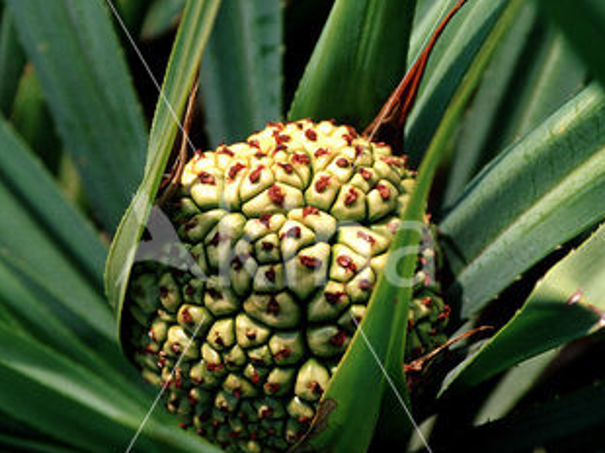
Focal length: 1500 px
Compute the norm of the vector from the green spiky fruit at (276,282) to the spot at (313,364). (in m) No need to be exact. Leave out the unit.
Answer:
0.04
The spot at (568,178) to the spot at (184,346), how far (m)? No need to be exact. Leave out the unit.
Answer:
0.20
In this picture, how far from the camera is the green spiky fruit (m)? No need to be exact. Leave out the unit.
Answer:
0.70
Report the depth value at the spot at (166,342). (in m) No need to be exact. Leave out the unit.
Answer:
0.73
Camera distance of the spot at (313,364) (m)? No need to be exact. Leave out the unit.
Answer:
0.71
If I'm looking through this camera, how far away is the spot at (568,178) (m)? No need to be exact. Leave out the unit.
Answer:
0.69
